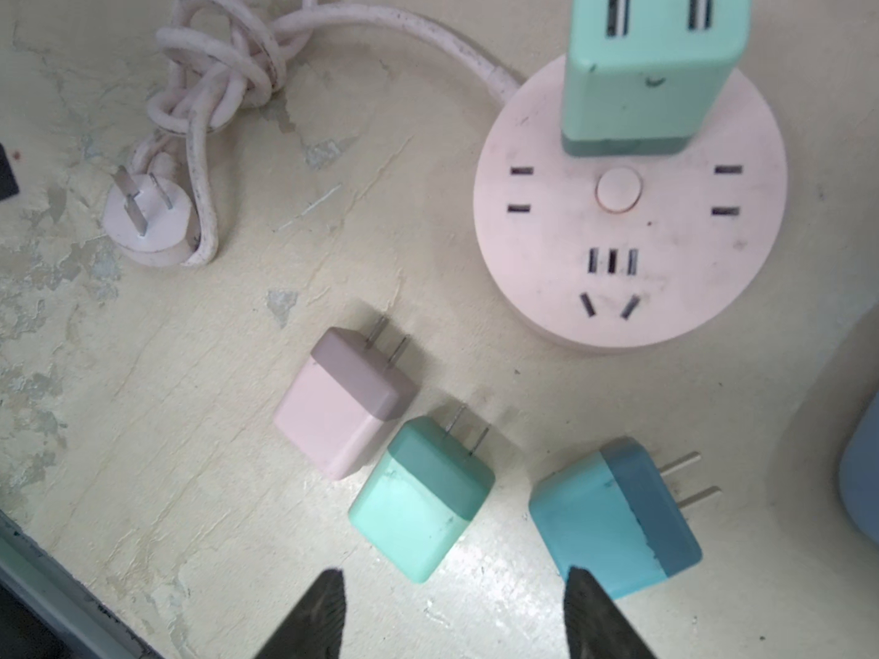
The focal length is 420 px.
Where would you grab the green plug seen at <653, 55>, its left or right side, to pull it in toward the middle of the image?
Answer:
left
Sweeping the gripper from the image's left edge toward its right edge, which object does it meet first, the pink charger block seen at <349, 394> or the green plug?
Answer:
the pink charger block
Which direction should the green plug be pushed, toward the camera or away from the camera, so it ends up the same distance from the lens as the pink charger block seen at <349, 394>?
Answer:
away from the camera
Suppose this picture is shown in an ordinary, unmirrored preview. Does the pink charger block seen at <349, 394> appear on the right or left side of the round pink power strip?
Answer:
left
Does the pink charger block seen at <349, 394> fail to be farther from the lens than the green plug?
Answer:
no
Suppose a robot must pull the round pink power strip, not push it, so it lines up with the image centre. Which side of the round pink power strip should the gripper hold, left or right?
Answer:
left
